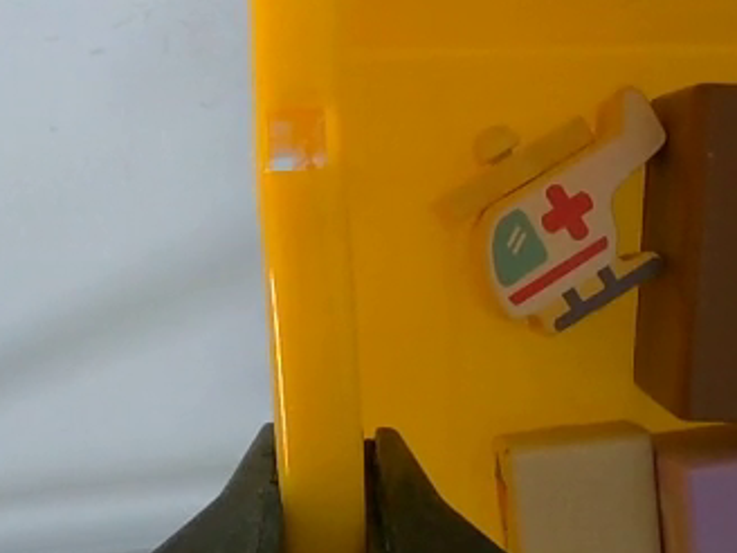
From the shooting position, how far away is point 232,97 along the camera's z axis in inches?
27.89

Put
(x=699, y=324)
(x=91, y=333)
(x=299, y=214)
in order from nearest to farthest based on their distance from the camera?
1. (x=299, y=214)
2. (x=699, y=324)
3. (x=91, y=333)

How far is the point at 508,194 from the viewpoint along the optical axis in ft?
0.586

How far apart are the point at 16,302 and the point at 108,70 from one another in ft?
0.757

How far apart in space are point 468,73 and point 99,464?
0.775 meters

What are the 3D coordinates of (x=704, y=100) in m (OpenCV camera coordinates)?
(0.063, -0.033, 0.168)

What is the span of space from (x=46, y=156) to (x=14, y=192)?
4.3cm

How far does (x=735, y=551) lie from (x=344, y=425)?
11.0 cm

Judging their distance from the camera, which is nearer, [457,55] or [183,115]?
[457,55]

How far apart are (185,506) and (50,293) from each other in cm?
26.5

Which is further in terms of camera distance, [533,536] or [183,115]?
[183,115]

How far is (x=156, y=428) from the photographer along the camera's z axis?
2.787ft

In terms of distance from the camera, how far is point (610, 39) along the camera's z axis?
174 millimetres

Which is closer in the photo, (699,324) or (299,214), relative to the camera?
(299,214)

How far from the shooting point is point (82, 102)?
2.279ft

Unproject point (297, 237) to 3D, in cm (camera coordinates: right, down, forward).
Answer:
(-0.9, -0.5, 10.6)

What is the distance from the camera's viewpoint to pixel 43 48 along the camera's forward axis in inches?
26.36

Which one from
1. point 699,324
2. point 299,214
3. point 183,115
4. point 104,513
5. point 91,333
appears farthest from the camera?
point 104,513

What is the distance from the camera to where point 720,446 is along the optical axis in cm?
18.3

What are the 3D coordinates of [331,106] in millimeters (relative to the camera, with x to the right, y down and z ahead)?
(-5, -20, 105)

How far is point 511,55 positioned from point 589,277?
47 mm

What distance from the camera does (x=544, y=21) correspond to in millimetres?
158

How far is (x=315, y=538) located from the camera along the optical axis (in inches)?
4.21
